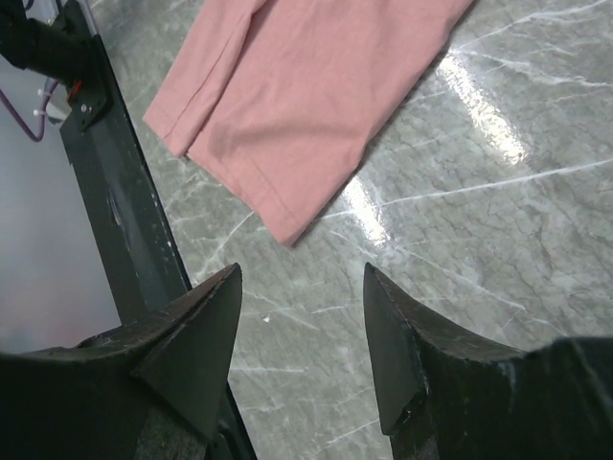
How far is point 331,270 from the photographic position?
31.4 cm

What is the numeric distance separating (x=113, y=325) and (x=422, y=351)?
1.561ft

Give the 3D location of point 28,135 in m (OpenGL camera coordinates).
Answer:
(-0.444, 0.144, -0.579)

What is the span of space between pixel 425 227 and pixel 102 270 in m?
0.40

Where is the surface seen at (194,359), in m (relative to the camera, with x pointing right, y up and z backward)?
(-0.029, -0.032, -0.092)

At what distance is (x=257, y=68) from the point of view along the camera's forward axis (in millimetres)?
360

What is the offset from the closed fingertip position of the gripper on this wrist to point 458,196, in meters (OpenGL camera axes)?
(0.108, 0.041, -0.117)

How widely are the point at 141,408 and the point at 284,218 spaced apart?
26.2 centimetres

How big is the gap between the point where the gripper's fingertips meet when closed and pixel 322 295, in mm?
172

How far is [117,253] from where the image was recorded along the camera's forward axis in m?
0.45

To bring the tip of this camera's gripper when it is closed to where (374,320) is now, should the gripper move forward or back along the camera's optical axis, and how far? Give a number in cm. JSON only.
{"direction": "back", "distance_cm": 3.2}

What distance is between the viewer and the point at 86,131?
19.72 inches

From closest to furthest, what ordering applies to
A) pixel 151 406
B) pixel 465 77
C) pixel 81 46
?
pixel 151 406 → pixel 465 77 → pixel 81 46

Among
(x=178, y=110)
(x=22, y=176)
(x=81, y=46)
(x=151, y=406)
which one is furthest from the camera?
(x=22, y=176)

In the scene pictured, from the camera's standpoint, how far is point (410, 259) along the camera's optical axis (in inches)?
11.07

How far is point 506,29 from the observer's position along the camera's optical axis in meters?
0.26

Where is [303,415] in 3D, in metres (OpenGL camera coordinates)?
(-0.009, -0.160, -0.320)

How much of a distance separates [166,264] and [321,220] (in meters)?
0.20

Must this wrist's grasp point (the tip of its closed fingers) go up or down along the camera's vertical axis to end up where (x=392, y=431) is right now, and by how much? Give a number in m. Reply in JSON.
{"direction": "down", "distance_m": 0.031}

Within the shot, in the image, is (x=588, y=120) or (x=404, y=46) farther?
(x=404, y=46)

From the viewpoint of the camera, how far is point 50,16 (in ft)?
1.84

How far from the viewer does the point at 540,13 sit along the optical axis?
246mm

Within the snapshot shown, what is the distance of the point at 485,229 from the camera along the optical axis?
10.11 inches

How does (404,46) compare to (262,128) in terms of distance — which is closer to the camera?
(404,46)

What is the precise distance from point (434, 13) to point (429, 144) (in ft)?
0.31

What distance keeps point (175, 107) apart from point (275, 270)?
0.22 metres

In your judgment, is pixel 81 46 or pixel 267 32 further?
pixel 81 46
